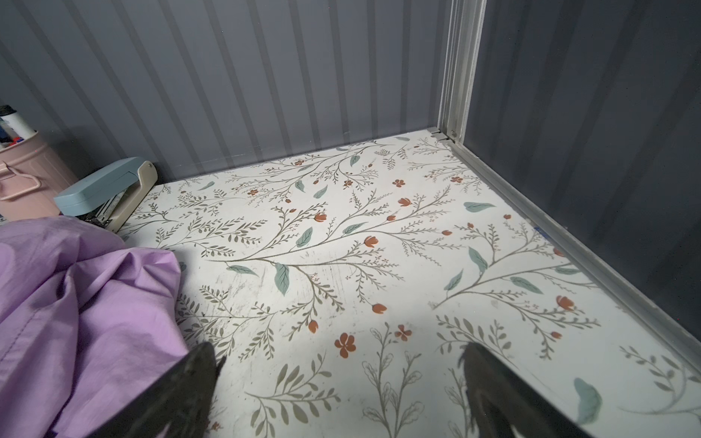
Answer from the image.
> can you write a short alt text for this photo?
a purple cloth, a stapler and a pink container of pens sit at the left side of a floral surface with grey panels behind it.
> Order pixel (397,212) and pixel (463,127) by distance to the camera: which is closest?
pixel (397,212)
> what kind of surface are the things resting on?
they're on a white surface printed with leafy branches and small reddish flowers.
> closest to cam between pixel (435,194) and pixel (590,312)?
pixel (590,312)
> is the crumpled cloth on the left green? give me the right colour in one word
purple
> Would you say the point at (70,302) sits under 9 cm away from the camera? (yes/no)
no
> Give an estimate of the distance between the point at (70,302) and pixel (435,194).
roughly 37.6 cm
